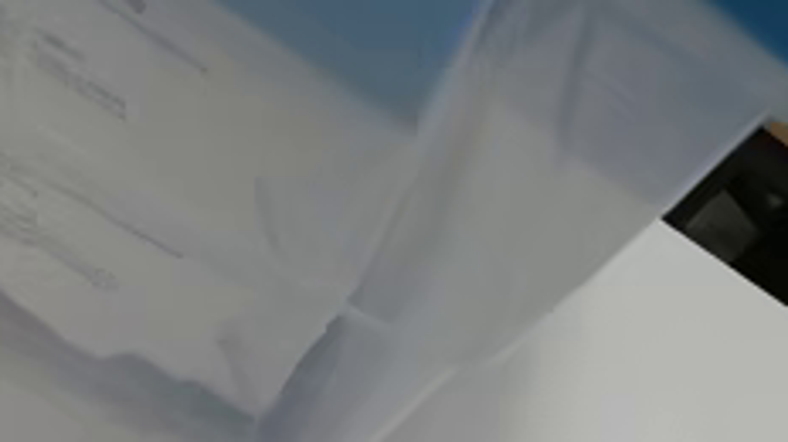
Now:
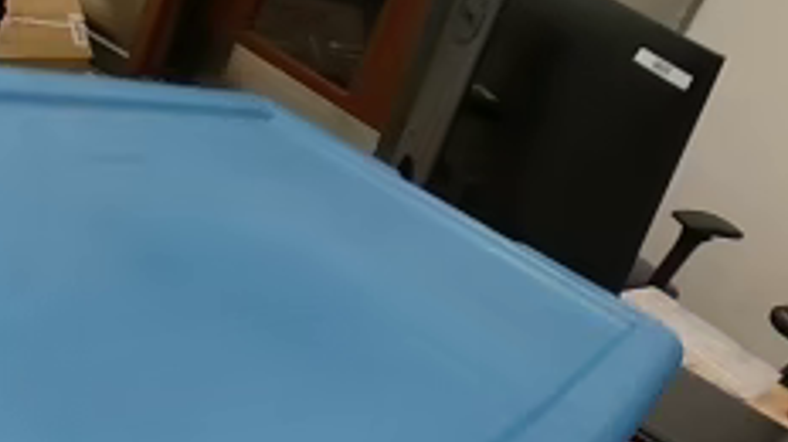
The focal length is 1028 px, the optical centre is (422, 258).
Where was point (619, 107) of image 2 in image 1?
out of view
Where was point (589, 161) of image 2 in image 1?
out of view
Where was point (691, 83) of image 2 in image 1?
out of view
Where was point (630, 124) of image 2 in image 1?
out of view
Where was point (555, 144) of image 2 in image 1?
out of view
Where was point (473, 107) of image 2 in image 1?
out of view
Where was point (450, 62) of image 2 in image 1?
out of view
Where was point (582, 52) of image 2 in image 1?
out of view
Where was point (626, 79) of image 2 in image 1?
out of view
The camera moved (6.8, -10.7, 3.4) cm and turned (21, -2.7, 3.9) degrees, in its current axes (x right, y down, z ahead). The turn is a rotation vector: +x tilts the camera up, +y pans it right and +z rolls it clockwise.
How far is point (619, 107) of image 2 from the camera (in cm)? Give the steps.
Match in image 1: out of view, so can't triangulate
Depth by eye ≈ 92.3 cm
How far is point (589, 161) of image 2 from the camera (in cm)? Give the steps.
Match in image 1: out of view, so can't triangulate
Depth by eye ≈ 94.8 cm
